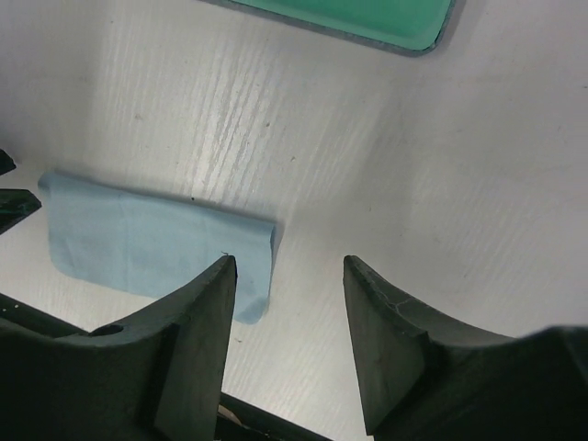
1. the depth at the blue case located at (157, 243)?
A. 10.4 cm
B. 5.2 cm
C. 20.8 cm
C.
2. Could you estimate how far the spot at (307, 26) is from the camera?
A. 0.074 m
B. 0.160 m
B.
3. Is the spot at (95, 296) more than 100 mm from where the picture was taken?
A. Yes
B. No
A.
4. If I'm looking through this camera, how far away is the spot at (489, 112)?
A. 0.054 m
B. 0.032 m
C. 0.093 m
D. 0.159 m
D.
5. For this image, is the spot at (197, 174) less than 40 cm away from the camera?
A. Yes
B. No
A.
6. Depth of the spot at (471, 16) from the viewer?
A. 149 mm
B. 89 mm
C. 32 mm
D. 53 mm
A.
